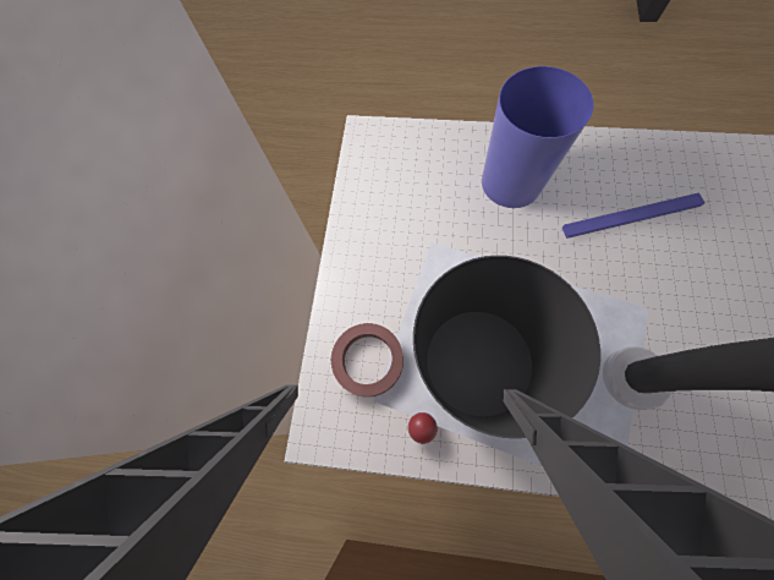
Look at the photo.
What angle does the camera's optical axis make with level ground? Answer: about 71 degrees
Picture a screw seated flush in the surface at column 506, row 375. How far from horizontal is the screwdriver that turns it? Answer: about 90 degrees
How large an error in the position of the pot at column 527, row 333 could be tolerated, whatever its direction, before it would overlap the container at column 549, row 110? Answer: about 17.1cm
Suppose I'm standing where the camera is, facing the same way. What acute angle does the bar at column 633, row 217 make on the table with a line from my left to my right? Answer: about 13 degrees
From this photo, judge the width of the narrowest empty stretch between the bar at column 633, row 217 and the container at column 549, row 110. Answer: about 6.7cm
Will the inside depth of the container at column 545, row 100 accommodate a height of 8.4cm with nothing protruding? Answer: yes
